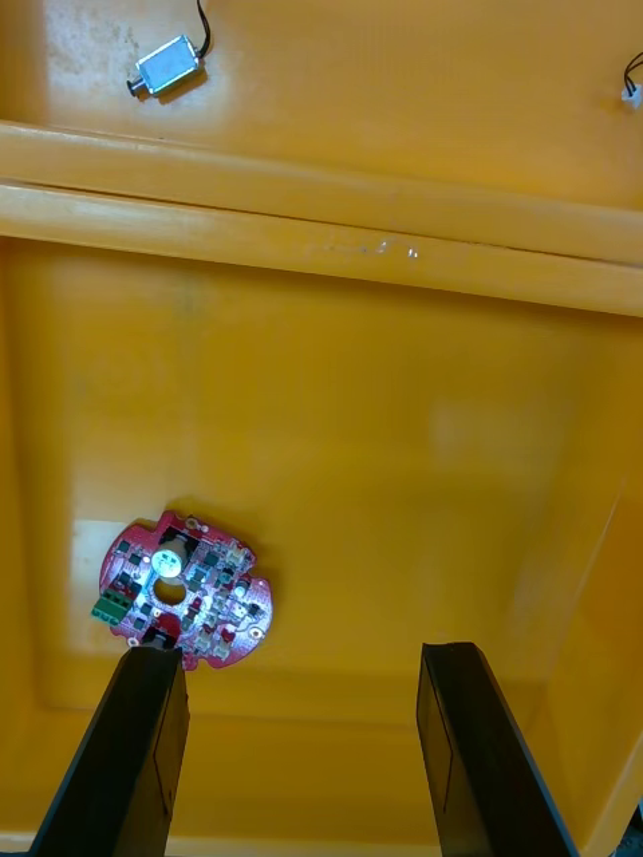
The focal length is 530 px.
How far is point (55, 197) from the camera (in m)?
0.150
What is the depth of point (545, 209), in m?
0.157
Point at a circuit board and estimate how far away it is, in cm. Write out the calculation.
Pixel: (184, 605)
Endpoints: (105, 557), (269, 626)
Apparent size = sqrt((269 - 105)^2 + (626 - 557)^2) = 178 px
Physical size ≈ 9.1 cm
Depth = focal length * physical size / apparent size = 530 * 9.1 / 178 = 27.1 cm
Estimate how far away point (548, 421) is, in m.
0.252
